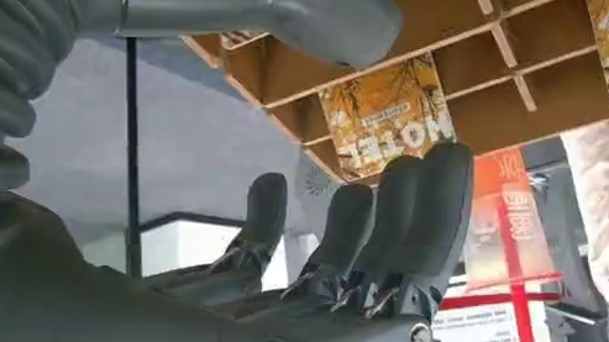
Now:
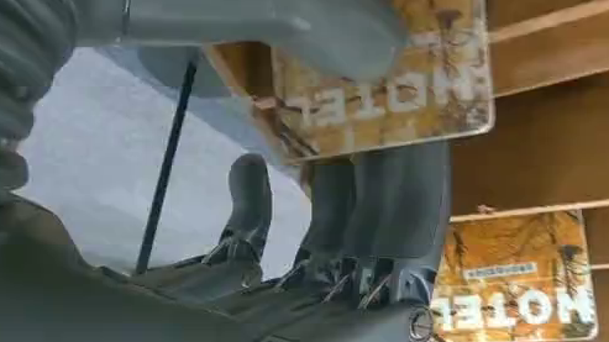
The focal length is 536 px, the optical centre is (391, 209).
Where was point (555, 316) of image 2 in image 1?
[428, 137]
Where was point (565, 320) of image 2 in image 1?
[435, 138]
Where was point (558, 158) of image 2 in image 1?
[404, 20]
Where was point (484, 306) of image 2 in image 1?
[381, 142]
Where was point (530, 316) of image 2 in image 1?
[412, 141]
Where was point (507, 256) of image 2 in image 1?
[389, 102]
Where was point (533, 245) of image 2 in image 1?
[405, 90]
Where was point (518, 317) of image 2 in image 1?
[404, 144]
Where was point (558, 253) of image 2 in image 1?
[423, 92]
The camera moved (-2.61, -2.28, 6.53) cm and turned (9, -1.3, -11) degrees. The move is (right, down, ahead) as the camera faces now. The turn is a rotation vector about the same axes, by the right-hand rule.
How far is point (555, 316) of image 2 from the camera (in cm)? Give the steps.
In image 1: (428, 137)
Lens distortion: small
With the camera's turn undone = (428, 137) rotated by (-9, 1.3, 11) degrees = (445, 231)
Shift in x = 445 - 555 = -110 px
Pixels from centre = 445 - 391 = 54 px
Depth = (focal length * move right - pixels from centre * move ahead) / shift = (536 * (-2.61) - 54 * 6.53) / (-110) = (-1398.96 - 352.62) / (-110) = -1751.58 / (-110) = 15.9 cm
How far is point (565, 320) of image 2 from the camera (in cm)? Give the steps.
In image 1: (435, 138)
Lens distortion: small
With the camera's turn undone = (435, 138) rotated by (-9, 1.3, 11) degrees = (452, 233)
Shift in x = 452 - 565 = -113 px
Pixels from centre = 452 - 391 = 61 px
Depth = (focal length * move right - pixels from centre * move ahead) / shift = (536 * (-2.61) - 61 * 6.53) / (-113) = (-1398.96 - 398.33) / (-113) = -1797.29 / (-113) = 15.9 cm
